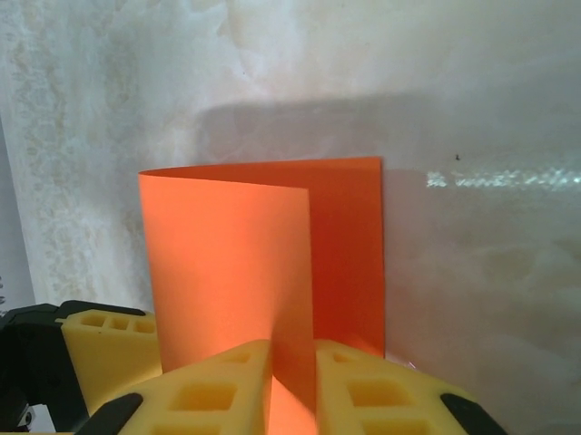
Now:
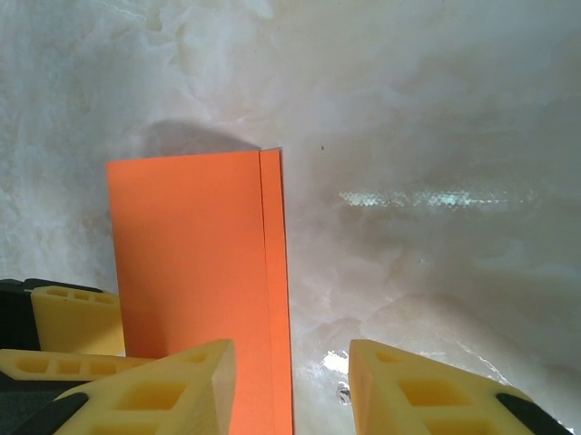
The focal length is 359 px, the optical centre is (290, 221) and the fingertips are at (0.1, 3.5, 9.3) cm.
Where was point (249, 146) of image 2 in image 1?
[329, 150]
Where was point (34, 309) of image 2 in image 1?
[66, 344]
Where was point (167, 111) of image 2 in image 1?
[216, 97]
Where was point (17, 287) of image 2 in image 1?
[50, 316]
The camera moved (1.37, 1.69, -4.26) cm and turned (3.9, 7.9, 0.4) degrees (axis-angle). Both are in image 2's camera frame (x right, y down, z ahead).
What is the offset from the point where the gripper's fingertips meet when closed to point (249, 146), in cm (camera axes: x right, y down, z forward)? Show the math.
Match in image 1: (329, 150)
Lens distortion: small
Corrected for the turn = (329, 150) rotated by (-3.9, -7.9, -0.4) degrees = (279, 175)
Parallax in x = 279 - 249 = 30 px
Pixels from centre = 279 - 290 = -11 px
Depth = (focal length · move right - pixels from centre · move ahead) / parallax = (359 · 1.37 - (-11) · (-4.26)) / 30 = (491.83 - 46.86) / 30 = 444.97 / 30 = 14.8 cm
Right of the camera = (x - centre x) · depth / focal length = (249 - 290) · 14.8 / 359 = -1.7 cm
Down from the camera = (y - centre y) · depth / focal length = (146 - 221) · 14.8 / 359 = -3.1 cm
Offset = (right, down, depth) - fingertips = (-1.7, -3.1, 14.8) - (0.1, 3.5, 9.3) = (-1.8, -6.6, 5.5) cm
Is that point where the fingertips would close? no
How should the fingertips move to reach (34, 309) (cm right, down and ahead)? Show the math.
Match in image 1: (66, 344)
Lens distortion: small
Corrected for the turn = (66, 344) rotated by (-3.9, -7.9, -0.4) degrees = (-17, 389)
Parallax in y = 389 - 309 = 80 px
Pixels from centre = 389 - 221 = 168 px
Depth = (focal length · move down - pixels from centre · move ahead) / parallax = (359 · 1.69 - 168 · (-4.26)) / 80 = (606.71 - (-715.68)) / 80 = 1322.39 / 80 = 16.5 cm
Right of the camera ≈ -12.0 cm
Down from the camera ≈ 4.1 cm
Offset = (right, down, depth) - fingertips = (-12.0, 4.1, 16.5) - (0.1, 3.5, 9.3) = (-12.1, 0.6, 7.2) cm
Is that point where the fingertips would close? no
